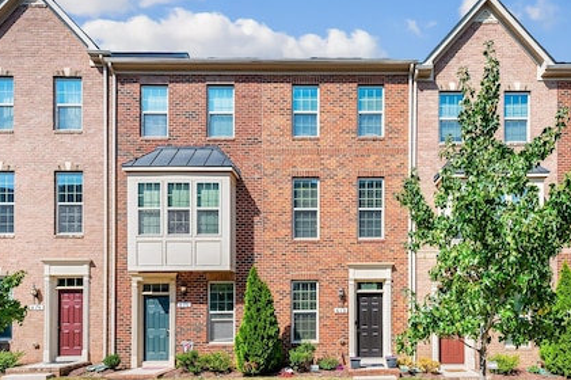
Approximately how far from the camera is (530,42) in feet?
54.9

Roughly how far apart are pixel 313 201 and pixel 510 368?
8071 millimetres

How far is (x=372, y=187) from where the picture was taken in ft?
56.3

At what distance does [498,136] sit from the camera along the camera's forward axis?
16836mm

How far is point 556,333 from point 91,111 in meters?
15.3

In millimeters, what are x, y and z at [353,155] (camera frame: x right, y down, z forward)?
(2280, -1152, 17192)

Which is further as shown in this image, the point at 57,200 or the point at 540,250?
the point at 57,200

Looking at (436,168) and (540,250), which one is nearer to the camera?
(540,250)

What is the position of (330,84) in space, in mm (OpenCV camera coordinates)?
(1525, -3528, 17434)

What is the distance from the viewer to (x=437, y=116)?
55.7 feet

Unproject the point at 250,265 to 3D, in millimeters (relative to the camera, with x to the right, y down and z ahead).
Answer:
(-1130, 2465, 16996)

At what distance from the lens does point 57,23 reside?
18.1 metres

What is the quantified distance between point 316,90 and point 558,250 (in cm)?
1028

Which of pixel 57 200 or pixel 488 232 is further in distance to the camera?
pixel 57 200

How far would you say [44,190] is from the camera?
17743mm

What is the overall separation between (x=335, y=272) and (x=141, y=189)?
6.71m

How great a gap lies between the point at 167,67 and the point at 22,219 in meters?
6.87

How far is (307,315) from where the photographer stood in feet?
55.2

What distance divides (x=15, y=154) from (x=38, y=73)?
2.76m

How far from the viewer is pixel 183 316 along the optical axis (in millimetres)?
16922

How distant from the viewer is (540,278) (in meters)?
9.08
